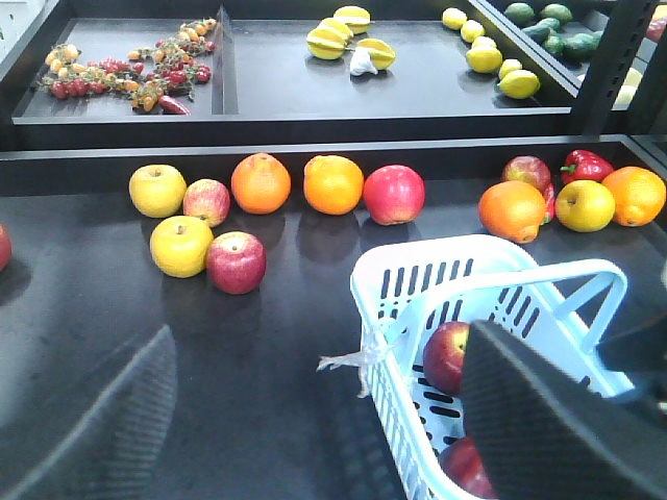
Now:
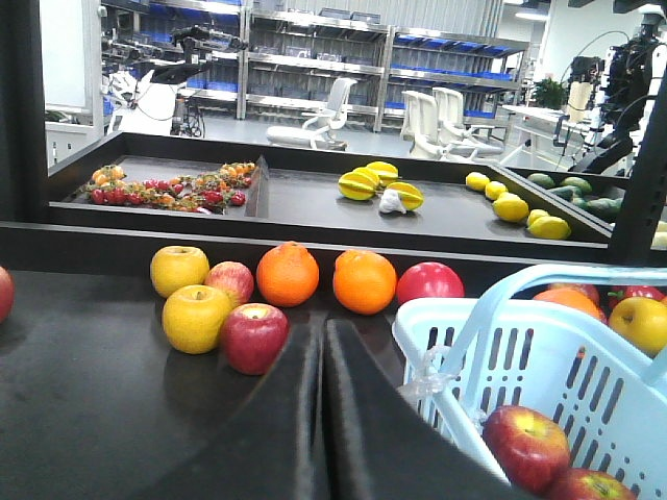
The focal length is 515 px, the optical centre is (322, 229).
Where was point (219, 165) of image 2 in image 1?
[177, 22]
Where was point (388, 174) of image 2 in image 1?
[359, 20]
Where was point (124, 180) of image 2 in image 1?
[80, 61]
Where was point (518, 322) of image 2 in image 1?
[460, 254]
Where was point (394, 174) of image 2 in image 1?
[366, 19]
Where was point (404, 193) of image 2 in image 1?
[375, 51]
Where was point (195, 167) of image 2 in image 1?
[152, 27]
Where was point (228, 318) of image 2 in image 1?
[210, 251]
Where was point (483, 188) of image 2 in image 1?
[459, 27]
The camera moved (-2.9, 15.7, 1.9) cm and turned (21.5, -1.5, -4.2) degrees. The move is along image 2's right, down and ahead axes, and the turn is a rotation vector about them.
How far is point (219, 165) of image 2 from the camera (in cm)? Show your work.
In image 1: (177, 22)
Lens distortion: small
With the camera's turn undone = (177, 22) rotated by (-21.5, 1.5, 4.2) degrees = (209, 217)
Parallax in y = 217 − 165 = 52 px
Pixels from centre = 217 − 229 = -12 px
Depth = (focal length × move down − pixels from centre × move ahead) / parallax = (515 × 15.7 − (-12) × 1.9) / 52 = (8085.5 − (-22.8)) / 52 = 8108.3 / 52 = 155.9 cm
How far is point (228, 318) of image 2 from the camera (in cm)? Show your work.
In image 1: (210, 251)
Lens distortion: small
With the camera's turn undone = (210, 251) rotated by (-21.5, 1.5, 4.2) degrees = (206, 448)
Parallax in y = 448 − 318 = 130 px
Pixels from centre = 448 − 229 = 219 px
Depth = (focal length × move down − pixels from centre × move ahead) / parallax = (515 × 15.7 − 219 × 1.9) / 130 = (8085.5 − 416.1) / 130 = 7669.4 / 130 = 59.0 cm
